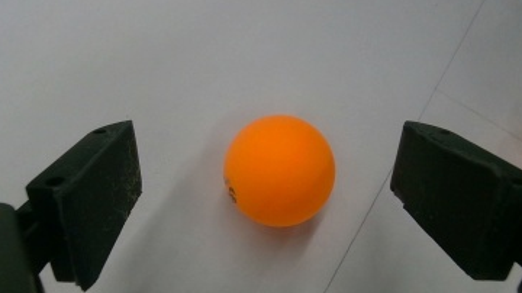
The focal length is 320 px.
the orange ball @ (279,174) physical width:
3.6 cm
